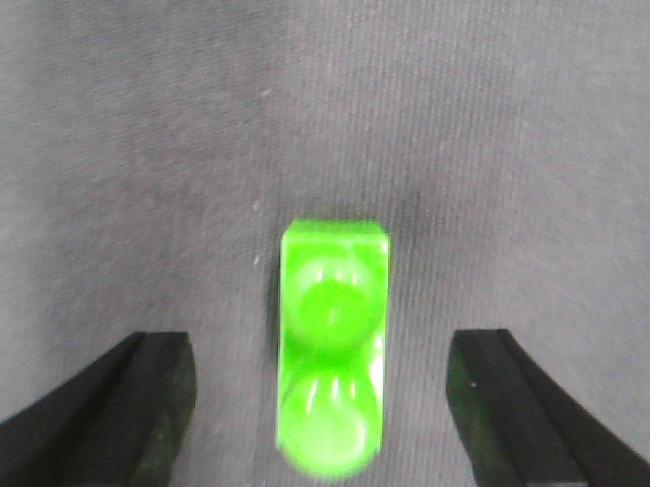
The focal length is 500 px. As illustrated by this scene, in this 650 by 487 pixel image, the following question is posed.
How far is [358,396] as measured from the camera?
0.430 feet

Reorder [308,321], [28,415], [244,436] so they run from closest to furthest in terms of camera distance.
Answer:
[28,415]
[308,321]
[244,436]

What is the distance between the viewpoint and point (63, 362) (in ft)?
0.599

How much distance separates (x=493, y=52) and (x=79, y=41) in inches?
5.32

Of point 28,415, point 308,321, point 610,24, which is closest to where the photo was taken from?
point 28,415

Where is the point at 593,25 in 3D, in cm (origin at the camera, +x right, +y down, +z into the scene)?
(9.1, -6.3, 16.3)

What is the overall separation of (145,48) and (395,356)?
135 millimetres

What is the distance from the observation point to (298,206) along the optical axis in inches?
6.83

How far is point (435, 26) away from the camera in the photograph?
0.164 metres

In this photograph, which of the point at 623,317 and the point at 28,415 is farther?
the point at 623,317

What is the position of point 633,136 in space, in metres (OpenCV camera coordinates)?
(0.106, -0.028, 0.167)

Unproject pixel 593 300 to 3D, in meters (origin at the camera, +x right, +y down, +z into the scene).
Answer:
(0.097, 0.028, 0.175)

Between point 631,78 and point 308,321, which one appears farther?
point 631,78

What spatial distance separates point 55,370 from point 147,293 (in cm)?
4.5

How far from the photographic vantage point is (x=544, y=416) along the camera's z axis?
80 millimetres

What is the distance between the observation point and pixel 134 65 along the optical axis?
16.6 centimetres

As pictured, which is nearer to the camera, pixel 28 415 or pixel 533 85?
pixel 28 415

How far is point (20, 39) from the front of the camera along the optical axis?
167 mm

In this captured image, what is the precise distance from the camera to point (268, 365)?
181 mm

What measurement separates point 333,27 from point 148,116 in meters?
0.068

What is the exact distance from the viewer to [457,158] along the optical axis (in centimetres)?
17.0

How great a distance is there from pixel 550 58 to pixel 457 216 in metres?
0.059

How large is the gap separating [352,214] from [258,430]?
0.086 metres
